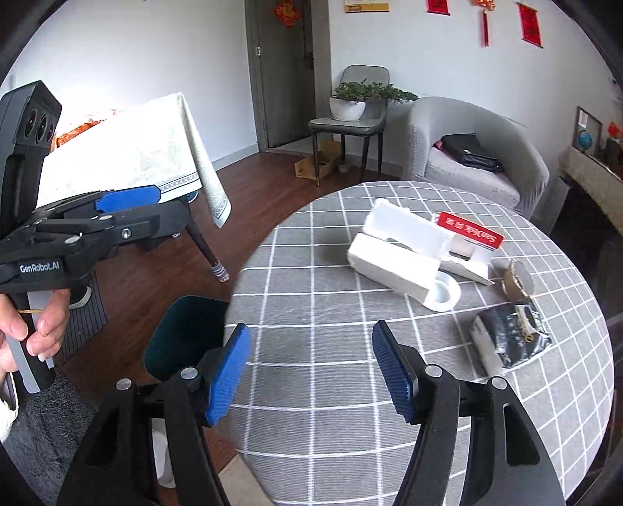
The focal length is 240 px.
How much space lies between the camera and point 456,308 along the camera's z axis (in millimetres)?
181

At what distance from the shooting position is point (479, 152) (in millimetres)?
933

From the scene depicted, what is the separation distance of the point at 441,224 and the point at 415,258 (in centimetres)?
7.0

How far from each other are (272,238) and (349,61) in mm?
1727

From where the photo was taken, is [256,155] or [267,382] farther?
[256,155]

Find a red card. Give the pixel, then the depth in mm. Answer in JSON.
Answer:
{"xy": [469, 230], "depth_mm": 199}

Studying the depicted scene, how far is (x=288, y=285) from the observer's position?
211 millimetres

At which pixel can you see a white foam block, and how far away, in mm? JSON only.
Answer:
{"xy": [401, 253], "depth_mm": 183}

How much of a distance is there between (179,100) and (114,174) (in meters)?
0.252

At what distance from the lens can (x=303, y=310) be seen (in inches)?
7.51

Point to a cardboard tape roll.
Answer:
(518, 280)

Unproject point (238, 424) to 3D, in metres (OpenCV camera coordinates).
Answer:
(-0.046, 0.104, 0.123)

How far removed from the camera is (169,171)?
516 mm

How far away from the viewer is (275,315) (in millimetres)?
188

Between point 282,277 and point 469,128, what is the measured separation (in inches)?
58.40

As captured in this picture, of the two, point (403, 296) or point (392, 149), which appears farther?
point (392, 149)

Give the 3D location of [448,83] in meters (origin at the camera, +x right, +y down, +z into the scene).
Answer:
(0.855, -1.107, 0.977)

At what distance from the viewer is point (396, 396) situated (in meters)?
0.075

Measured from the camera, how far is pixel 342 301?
196 millimetres

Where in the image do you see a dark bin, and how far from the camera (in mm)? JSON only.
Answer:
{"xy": [183, 335], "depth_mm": 524}

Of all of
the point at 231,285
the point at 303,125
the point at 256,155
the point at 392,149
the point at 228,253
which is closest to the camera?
the point at 231,285
